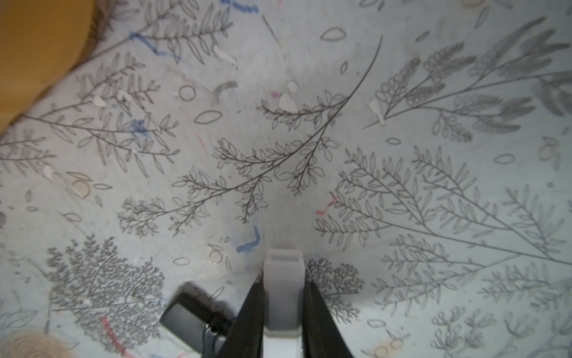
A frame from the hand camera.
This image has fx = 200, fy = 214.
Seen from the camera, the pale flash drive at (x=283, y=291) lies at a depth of 84 millimeters.
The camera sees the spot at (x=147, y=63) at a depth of 77 millimeters.
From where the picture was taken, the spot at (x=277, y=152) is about 83 millimeters away.
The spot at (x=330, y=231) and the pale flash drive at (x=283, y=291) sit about 31 millimeters from each other.
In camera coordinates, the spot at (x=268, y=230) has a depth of 91 millimeters.
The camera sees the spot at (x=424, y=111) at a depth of 79 millimeters.
